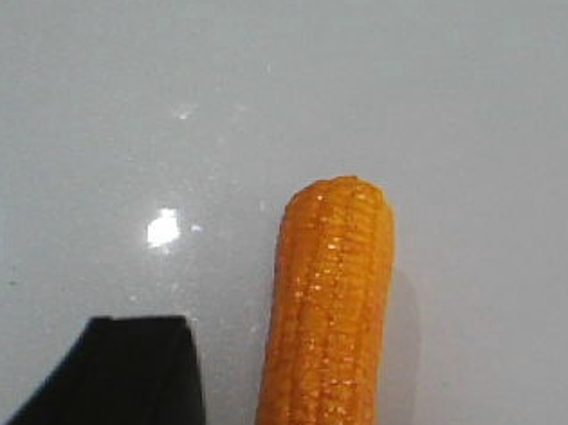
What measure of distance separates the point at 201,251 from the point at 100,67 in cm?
11.6

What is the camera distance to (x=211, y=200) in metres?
0.389

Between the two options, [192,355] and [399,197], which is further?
[399,197]

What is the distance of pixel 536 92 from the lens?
1.337 feet

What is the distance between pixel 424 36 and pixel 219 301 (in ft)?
0.552

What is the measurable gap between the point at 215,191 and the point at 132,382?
0.958 feet

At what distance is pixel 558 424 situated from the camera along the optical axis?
1.072 feet

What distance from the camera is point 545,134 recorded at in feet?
1.295

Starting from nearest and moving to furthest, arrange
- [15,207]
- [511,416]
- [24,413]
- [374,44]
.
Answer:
[24,413] < [511,416] < [15,207] < [374,44]

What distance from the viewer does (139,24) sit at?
447 millimetres

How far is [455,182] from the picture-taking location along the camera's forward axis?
0.384 meters

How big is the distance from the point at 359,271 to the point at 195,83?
0.492 ft

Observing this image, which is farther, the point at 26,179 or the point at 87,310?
the point at 26,179

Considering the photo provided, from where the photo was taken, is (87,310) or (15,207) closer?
(87,310)

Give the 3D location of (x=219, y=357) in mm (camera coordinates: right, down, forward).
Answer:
(-24, 55, 352)

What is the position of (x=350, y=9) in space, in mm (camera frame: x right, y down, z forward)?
(33, -103, 443)

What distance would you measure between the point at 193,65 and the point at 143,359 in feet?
1.108

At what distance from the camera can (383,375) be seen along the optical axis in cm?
34.2

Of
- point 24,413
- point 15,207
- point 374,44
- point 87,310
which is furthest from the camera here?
point 374,44

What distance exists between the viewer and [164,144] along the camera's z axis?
407mm

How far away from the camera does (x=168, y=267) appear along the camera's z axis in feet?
1.227

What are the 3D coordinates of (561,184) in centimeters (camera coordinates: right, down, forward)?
(12.1, -1.2, 37.9)

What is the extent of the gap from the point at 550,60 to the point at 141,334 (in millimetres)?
351
